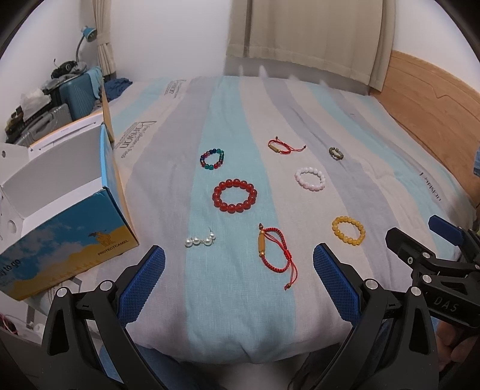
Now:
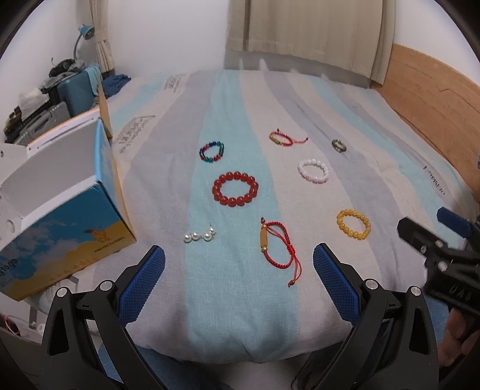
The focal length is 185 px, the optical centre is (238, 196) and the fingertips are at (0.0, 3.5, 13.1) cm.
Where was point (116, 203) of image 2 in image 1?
[120, 208]
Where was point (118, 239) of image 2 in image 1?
[121, 243]
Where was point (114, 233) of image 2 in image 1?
[118, 237]
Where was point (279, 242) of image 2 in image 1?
[276, 247]
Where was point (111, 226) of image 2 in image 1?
[115, 230]
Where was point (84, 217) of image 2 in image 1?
[89, 221]
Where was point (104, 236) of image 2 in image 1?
[108, 239]
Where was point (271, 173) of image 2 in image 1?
[269, 181]
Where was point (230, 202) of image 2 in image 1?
[230, 209]
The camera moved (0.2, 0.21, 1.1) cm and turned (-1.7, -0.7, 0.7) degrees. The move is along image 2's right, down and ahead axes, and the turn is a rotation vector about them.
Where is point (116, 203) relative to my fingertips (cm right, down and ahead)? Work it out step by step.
In image 1: (120, 208)
Lens distortion: too large to triangulate
Depth ≈ 19.3 cm
Right of the camera ≈ -15.2 cm
Down from the camera ≈ 0.8 cm
From the fingertips = (right, down, depth) - fingertips = (-15.2, 0.8, 19.3) - (0.0, 3.5, 13.1) = (-15.2, -2.7, 6.2) cm
Between the fingers? no
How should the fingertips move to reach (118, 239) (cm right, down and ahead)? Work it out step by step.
In image 1: (121, 243)
Lens distortion: too large to triangulate
Depth ≈ 20.8 cm
Right of the camera ≈ -16.5 cm
Down from the camera ≈ 5.9 cm
From the fingertips = (right, down, depth) - fingertips = (-16.5, 5.9, 20.8) - (0.0, 3.5, 13.1) = (-16.5, 2.4, 7.7) cm
Between the fingers? no
